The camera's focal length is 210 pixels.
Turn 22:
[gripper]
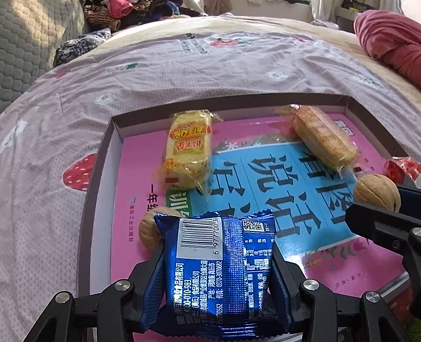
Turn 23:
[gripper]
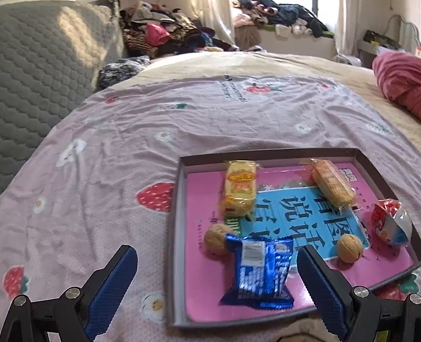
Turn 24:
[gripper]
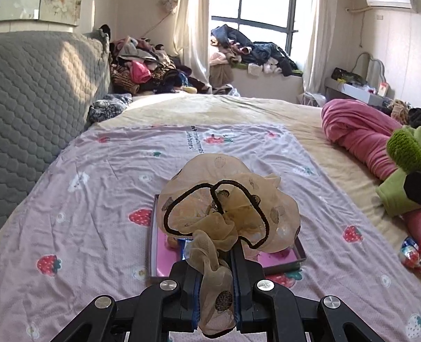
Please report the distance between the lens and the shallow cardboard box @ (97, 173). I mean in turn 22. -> 6.5 in
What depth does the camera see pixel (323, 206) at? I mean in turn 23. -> 10.2 in
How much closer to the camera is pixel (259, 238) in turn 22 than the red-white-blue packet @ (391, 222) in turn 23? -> 3.0 in
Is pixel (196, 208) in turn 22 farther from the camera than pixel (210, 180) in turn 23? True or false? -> false
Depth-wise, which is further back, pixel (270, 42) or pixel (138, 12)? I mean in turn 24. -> pixel (270, 42)
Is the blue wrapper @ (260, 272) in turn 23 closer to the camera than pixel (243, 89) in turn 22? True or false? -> true
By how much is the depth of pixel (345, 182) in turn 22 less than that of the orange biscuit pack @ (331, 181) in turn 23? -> 3.2 in
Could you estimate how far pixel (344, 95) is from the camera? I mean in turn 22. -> 9.3 in
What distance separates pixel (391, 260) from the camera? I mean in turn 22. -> 4.6 in
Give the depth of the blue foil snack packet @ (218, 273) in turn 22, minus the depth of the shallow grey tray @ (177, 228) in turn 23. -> -5.7 in
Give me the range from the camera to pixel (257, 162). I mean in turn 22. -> 7.6 in
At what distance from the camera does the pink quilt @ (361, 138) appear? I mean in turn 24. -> 30.4 in
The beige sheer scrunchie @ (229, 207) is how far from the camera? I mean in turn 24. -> 4.1 in
